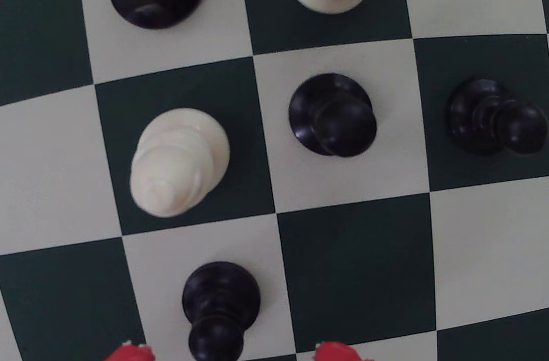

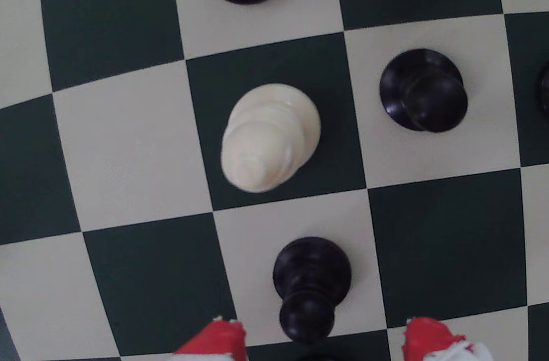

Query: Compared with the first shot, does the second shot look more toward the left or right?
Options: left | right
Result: left
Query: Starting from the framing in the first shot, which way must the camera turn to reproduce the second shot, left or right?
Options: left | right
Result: left
